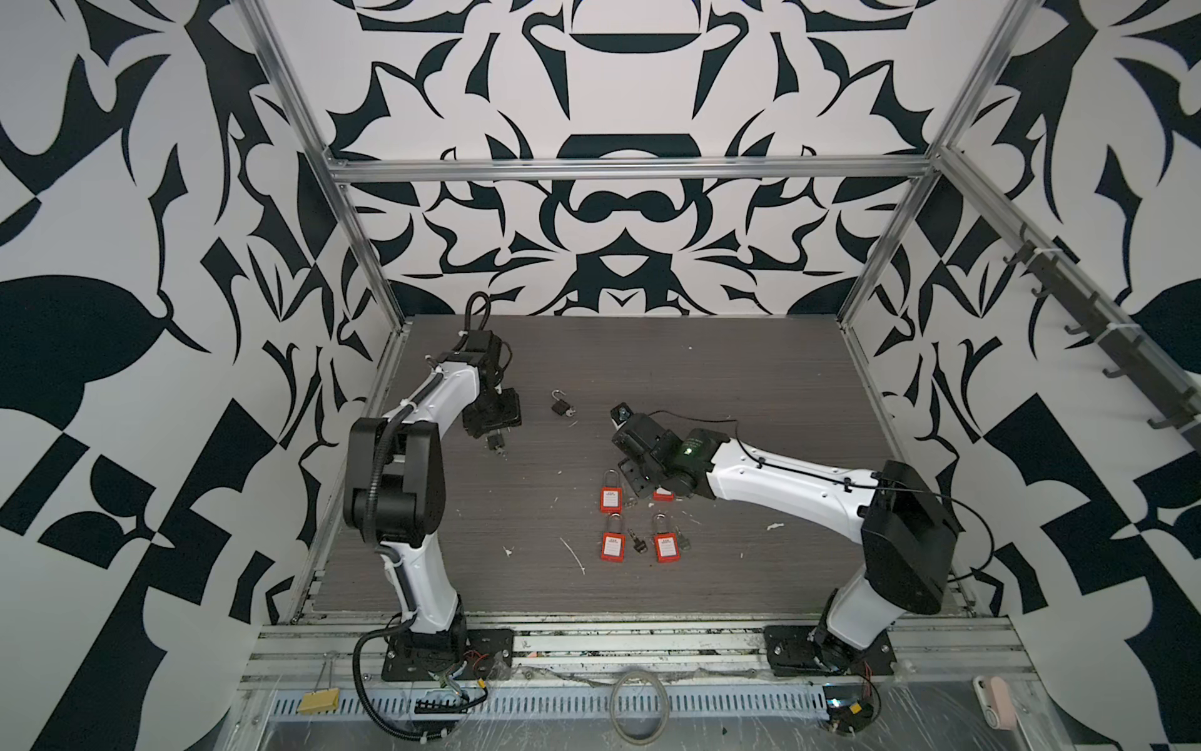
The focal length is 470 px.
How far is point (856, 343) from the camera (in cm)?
126.3
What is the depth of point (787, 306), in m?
1.275
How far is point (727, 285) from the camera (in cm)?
123.3
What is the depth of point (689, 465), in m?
0.595
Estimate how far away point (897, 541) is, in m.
0.440
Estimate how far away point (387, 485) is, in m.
0.517
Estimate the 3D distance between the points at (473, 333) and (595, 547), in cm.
44.3
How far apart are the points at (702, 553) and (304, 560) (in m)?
0.749
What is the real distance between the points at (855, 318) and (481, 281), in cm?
98.8
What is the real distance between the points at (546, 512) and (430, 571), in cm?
34.0
